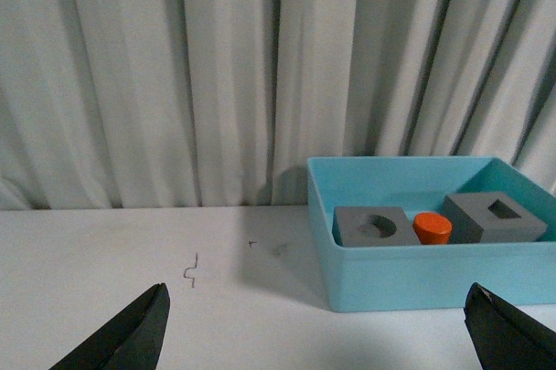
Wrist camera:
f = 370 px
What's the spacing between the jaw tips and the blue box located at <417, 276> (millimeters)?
Looks like 334 mm.
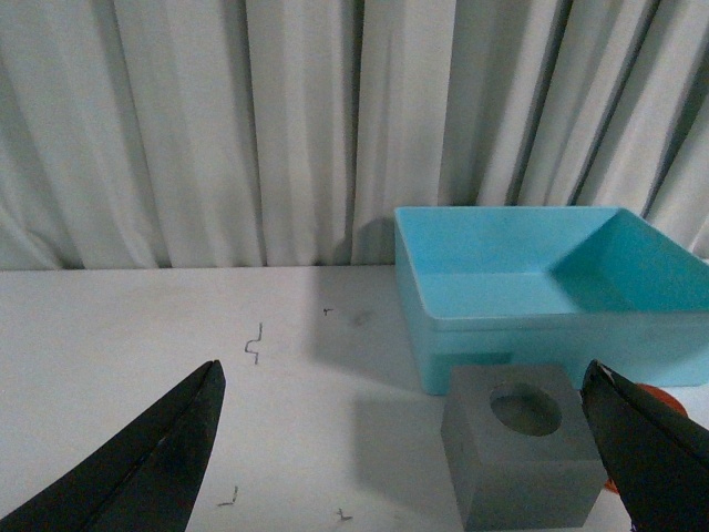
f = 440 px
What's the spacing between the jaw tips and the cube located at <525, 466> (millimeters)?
Looks like 225 mm.
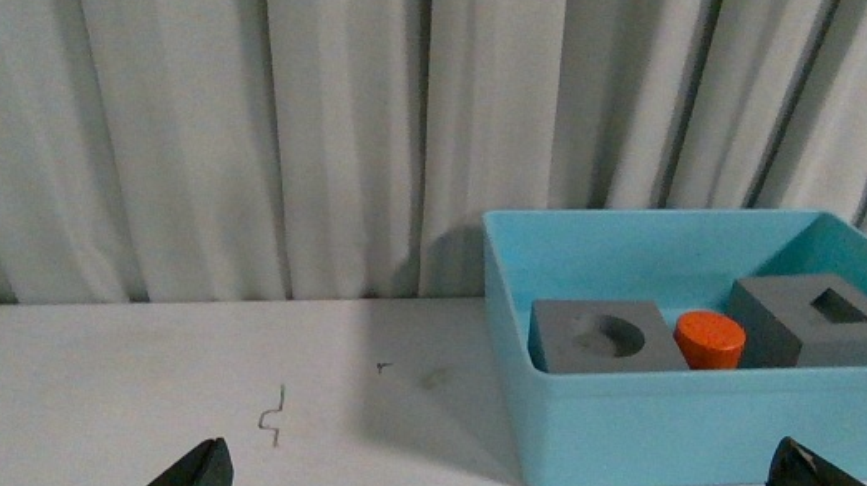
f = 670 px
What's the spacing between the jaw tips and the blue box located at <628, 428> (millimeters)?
Looks like 319 mm.
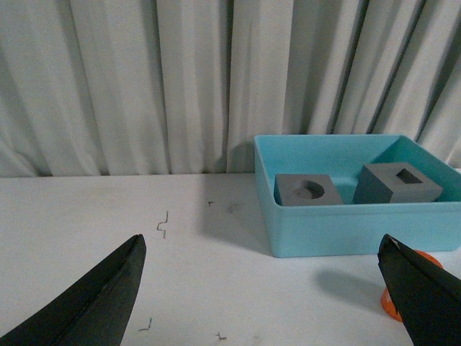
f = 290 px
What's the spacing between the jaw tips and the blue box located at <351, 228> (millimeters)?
Looks like 341 mm.
